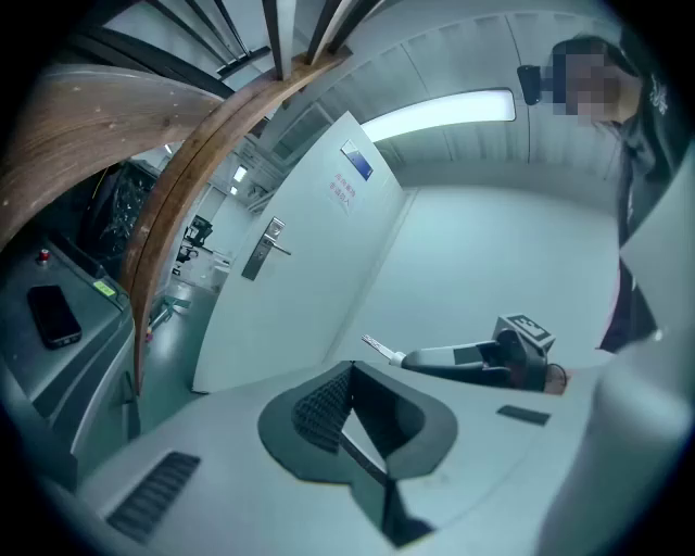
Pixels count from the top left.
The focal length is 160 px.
In this photo, of the spot at pixel (196, 290) and the spot at pixel (365, 287), the more distant one is the spot at pixel (196, 290).
The estimated depth of the spot at pixel (285, 291) from the camera is 0.91 metres.
Of the two, the spot at pixel (389, 256) and the spot at pixel (199, 267), the one nearest the camera is the spot at pixel (389, 256).
The camera is separated from the spot at pixel (474, 182) by 1.04 metres.
Relative to the camera, the spot at pixel (457, 277) sits at a depth of 0.93 metres.
Measured point to point, the spot at pixel (389, 256) and the spot at pixel (285, 291) are 0.82 metres apart.
